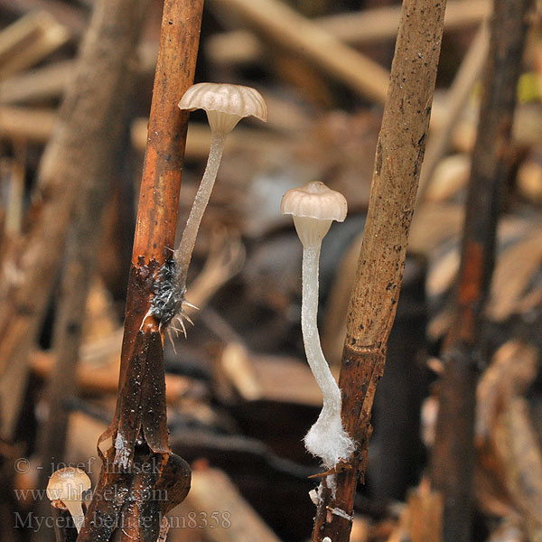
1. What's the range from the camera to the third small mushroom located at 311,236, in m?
It's 0.069 m away.
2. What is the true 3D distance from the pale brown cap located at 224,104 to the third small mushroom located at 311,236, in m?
0.011 m
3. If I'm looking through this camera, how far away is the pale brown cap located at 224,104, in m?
Somewhere near 0.066 m.
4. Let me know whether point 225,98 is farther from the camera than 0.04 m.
yes
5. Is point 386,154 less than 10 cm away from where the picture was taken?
yes
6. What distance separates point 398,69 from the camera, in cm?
Roughly 6.8 cm from the viewpoint.
